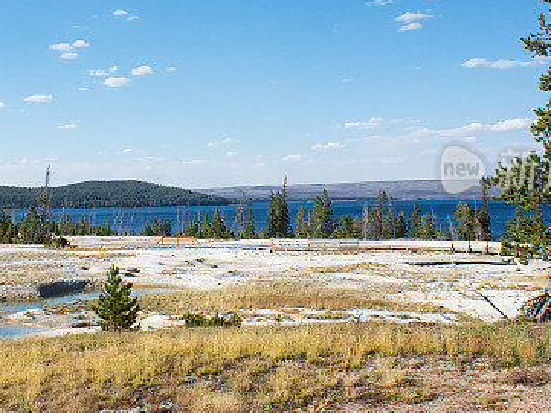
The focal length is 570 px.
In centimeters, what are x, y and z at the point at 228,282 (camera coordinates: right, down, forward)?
(-426, 630, 4781)

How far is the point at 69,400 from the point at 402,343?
8861 millimetres

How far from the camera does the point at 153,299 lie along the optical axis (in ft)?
128

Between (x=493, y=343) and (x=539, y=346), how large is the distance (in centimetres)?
101

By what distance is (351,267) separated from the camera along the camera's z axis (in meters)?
59.4

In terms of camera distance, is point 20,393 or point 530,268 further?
point 530,268

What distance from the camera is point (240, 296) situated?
37.4 m

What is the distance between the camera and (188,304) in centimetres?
3671

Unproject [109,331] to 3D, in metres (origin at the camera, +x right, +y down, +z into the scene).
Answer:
(-6.42, 4.78, 21.20)

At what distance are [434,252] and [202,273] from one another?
3550cm

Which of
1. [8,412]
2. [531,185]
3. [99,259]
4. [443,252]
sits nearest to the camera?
[8,412]

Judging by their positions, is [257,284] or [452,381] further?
[257,284]

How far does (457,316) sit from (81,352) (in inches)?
878

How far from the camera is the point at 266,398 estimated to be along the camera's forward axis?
13.0 meters

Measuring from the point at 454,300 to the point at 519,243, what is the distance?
2043 centimetres

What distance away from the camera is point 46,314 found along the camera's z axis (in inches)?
1326

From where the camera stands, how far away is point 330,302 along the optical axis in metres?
35.7

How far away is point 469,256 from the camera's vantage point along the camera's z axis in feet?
234

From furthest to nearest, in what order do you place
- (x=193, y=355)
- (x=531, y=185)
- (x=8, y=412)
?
(x=531, y=185), (x=193, y=355), (x=8, y=412)

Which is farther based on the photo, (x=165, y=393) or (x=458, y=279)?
(x=458, y=279)

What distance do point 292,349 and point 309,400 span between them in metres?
3.33

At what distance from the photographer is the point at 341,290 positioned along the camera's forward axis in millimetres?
42426

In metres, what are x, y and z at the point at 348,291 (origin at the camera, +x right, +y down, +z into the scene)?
(4.65, 5.87, 41.75)
